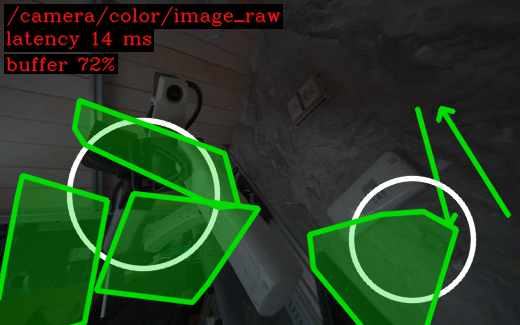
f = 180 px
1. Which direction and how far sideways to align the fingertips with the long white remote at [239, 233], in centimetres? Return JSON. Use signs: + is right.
{"right_cm": -0.5}
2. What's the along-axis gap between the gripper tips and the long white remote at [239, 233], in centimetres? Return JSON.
{"answer_cm": 3.1}
